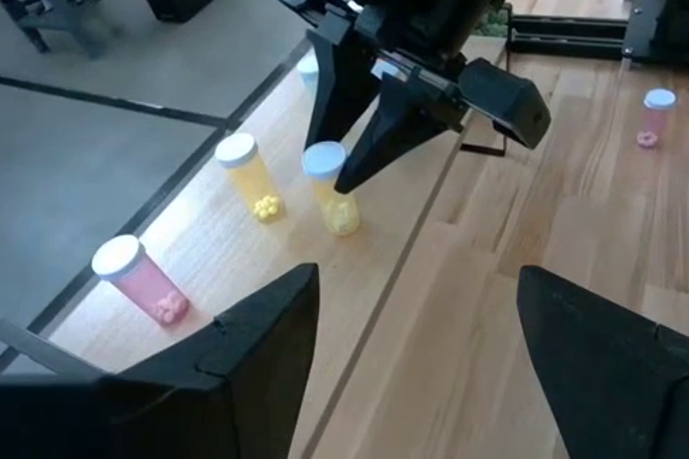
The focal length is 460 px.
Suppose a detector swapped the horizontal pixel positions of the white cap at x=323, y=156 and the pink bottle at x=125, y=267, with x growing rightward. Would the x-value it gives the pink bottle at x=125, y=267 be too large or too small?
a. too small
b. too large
b
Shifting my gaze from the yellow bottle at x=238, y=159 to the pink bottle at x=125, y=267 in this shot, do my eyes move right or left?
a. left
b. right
a
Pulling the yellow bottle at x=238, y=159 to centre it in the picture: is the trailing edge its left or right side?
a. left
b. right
a
